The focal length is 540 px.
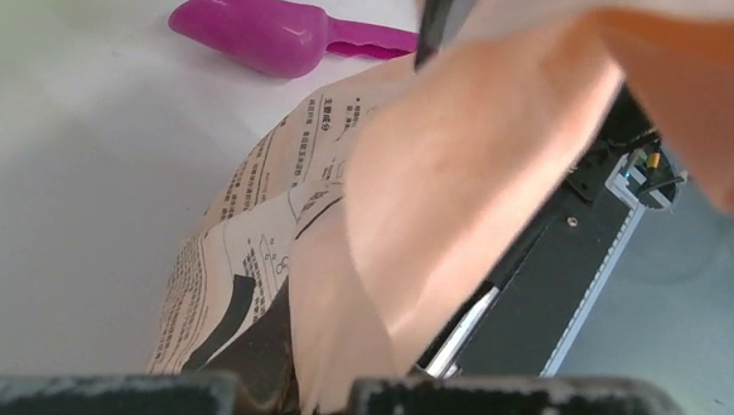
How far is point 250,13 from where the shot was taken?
0.377m

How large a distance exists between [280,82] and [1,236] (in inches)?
8.81

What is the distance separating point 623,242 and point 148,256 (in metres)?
0.404

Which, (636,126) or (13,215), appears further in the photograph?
(636,126)

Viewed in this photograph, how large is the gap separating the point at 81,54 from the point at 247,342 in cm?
35.1

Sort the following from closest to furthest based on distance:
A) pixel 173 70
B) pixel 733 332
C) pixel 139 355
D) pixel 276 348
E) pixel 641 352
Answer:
1. pixel 276 348
2. pixel 139 355
3. pixel 173 70
4. pixel 641 352
5. pixel 733 332

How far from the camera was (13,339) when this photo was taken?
11.00 inches

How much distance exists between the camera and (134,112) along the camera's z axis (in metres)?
0.362

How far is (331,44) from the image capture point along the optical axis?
17.64 inches

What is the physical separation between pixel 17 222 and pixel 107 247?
0.054 m

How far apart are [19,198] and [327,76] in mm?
245

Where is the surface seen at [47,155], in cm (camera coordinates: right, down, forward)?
(-20.2, -3.3, 32.5)

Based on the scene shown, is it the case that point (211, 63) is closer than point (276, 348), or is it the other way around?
point (276, 348)

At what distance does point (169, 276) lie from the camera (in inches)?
12.93

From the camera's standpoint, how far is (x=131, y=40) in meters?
0.383

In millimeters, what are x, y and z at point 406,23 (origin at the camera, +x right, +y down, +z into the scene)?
(36, -171, 509)

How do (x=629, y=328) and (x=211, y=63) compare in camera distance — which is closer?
(x=211, y=63)

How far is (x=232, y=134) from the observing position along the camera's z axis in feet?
1.269

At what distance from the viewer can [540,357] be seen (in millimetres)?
415

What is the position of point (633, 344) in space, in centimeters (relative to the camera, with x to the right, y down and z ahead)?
(21.8, 11.3, 46.3)

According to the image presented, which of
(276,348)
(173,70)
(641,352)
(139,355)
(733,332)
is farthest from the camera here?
(733,332)

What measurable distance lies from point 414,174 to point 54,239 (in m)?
0.290

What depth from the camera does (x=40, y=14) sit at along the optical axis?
361 millimetres
